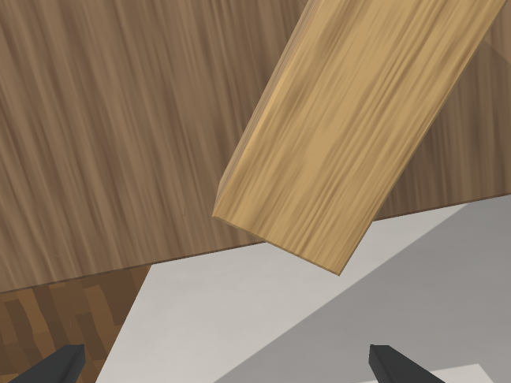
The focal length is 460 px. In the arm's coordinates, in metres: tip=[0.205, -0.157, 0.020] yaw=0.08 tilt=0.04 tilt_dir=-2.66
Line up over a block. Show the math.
Block: at (346, 119)
Where the gripper would land: (234, 234)
Offset right in the image ~ 0.038 m
Offset up in the image ~ 0.062 m
Image right, in the arm's axes = (cos(yaw), sin(yaw)) = (cos(0.08), sin(0.08)) = (0.997, 0.080)
Image up, in the arm's axes = (-sin(yaw), cos(yaw)) = (-0.080, 0.997)
Move = offset right * image right + offset up * image up = 0.038 * (0.997, 0.080) + 0.062 * (-0.080, 0.997) = (0.033, 0.065) m
Target = tip + move = (0.205, -0.157) + (0.033, 0.065) = (0.238, -0.092) m
Length of the move = sqrt(0.033**2 + 0.065**2) = 0.073 m
Lined up before moving (within 0.02 m)? 0.073 >= 0.02, so no
